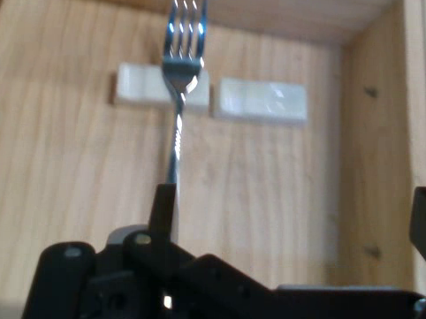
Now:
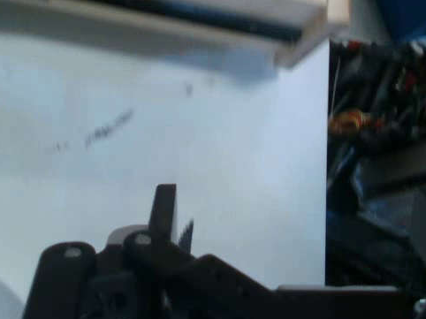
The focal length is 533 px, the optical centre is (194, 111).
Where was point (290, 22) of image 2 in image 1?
out of view
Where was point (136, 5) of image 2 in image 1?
out of view
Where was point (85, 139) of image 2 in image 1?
out of view
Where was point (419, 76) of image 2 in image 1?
out of view
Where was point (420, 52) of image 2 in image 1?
out of view
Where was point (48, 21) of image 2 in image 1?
out of view
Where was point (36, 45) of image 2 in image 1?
out of view
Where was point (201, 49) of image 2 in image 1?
out of view
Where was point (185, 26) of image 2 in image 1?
out of view
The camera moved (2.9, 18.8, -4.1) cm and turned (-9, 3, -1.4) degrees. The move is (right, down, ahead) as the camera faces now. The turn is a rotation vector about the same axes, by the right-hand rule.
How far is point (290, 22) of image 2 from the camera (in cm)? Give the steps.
In image 1: out of view, so can't triangulate
Estimated depth ≈ 36.1 cm
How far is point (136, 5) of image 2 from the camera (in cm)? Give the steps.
In image 1: out of view, so can't triangulate
Estimated depth ≈ 35.4 cm
